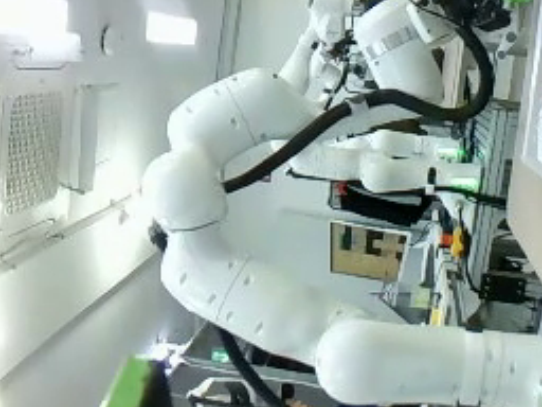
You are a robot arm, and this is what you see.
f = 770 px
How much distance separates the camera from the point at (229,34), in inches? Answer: Around 219.3 in
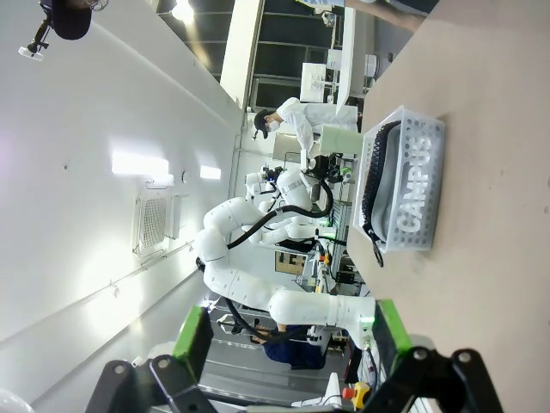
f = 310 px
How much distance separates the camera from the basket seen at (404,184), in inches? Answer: Around 16.7 in
